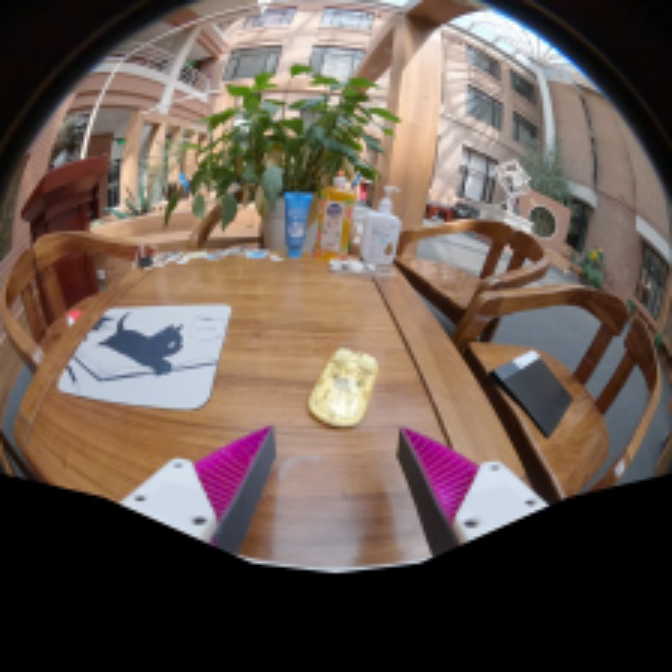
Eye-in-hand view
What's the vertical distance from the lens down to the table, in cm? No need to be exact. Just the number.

20

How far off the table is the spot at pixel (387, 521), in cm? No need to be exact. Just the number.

0

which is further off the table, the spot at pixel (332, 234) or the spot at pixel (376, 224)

spot at pixel (376, 224)

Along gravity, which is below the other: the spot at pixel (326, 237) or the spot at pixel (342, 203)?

spot at pixel (326, 237)

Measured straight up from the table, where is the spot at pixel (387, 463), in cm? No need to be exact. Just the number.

0

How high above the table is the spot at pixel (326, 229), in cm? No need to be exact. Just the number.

8

